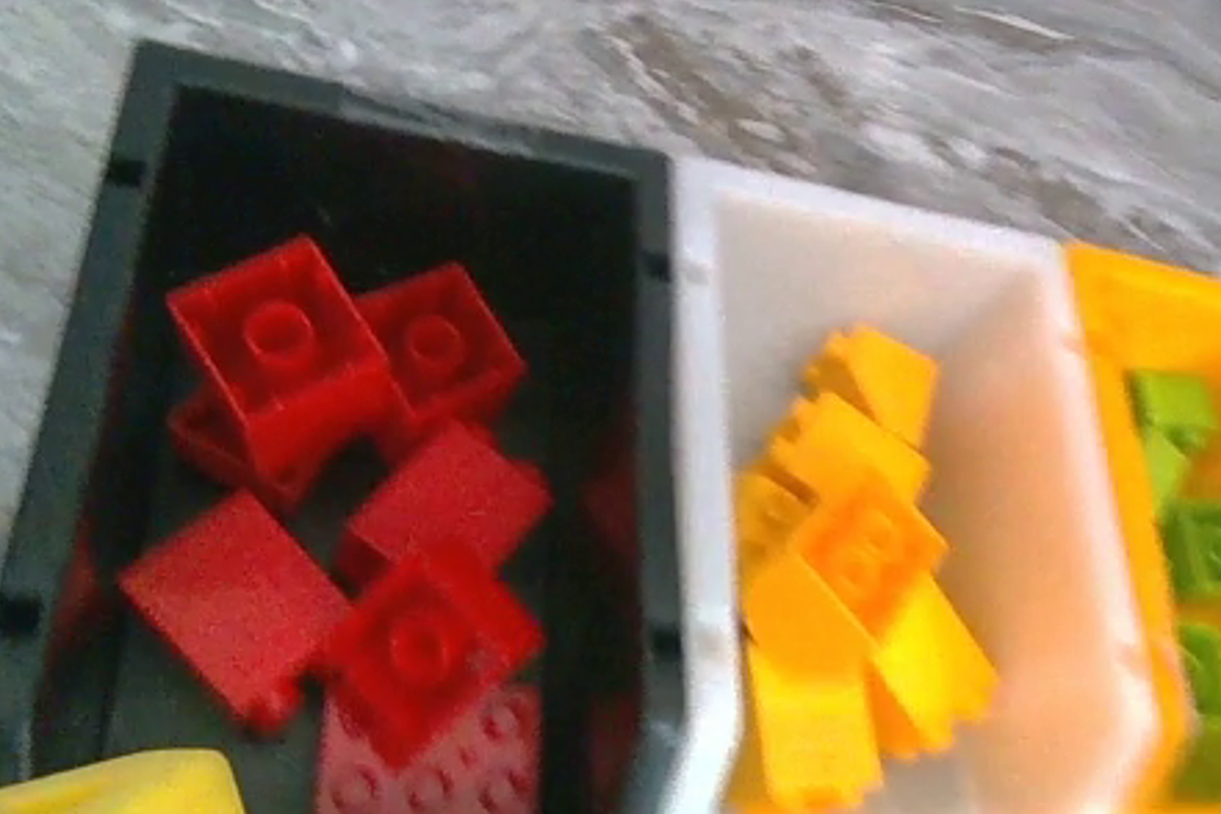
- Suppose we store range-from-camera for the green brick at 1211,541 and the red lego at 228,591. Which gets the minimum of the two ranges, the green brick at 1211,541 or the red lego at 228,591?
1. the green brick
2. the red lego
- 2
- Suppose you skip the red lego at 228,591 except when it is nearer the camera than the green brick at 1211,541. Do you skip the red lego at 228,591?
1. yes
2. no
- 2
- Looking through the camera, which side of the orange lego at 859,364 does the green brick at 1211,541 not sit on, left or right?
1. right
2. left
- 2
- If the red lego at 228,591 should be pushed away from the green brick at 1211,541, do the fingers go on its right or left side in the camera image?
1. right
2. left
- 1
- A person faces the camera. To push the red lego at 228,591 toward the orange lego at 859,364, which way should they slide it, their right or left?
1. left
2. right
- 1
